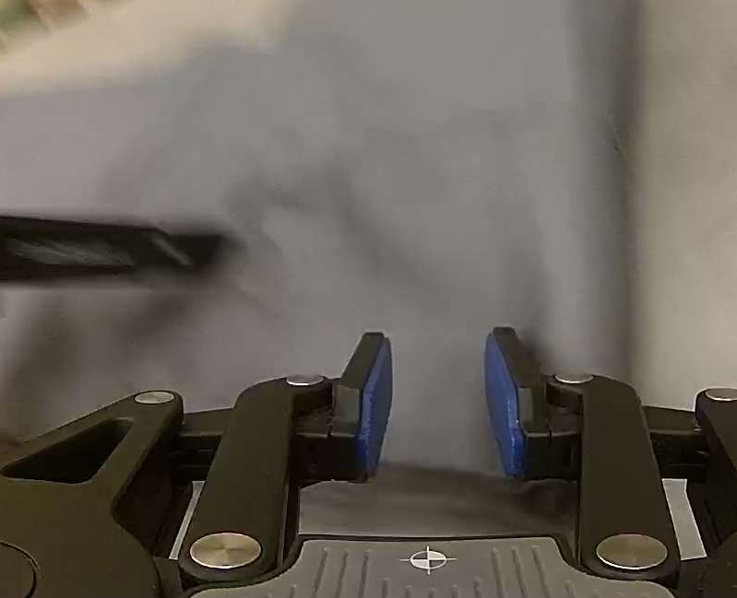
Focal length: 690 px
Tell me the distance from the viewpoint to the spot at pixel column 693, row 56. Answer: ~25.2 centimeters
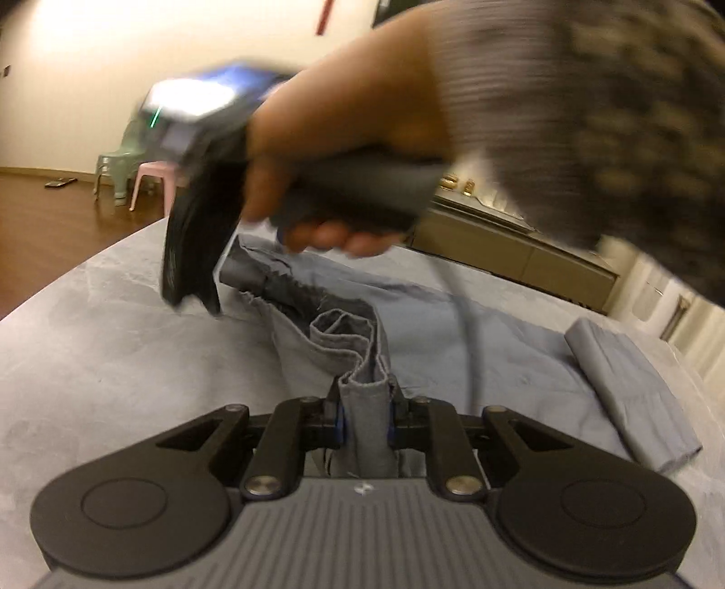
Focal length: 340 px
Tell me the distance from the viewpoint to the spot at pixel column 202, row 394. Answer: ~24.9 centimeters
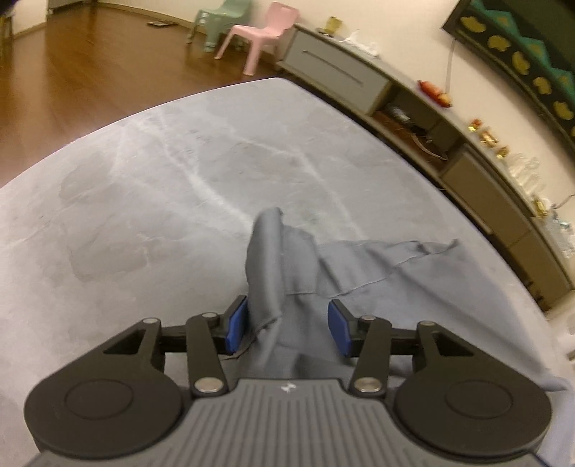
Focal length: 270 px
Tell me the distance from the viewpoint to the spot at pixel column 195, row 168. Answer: ~26.7 centimeters
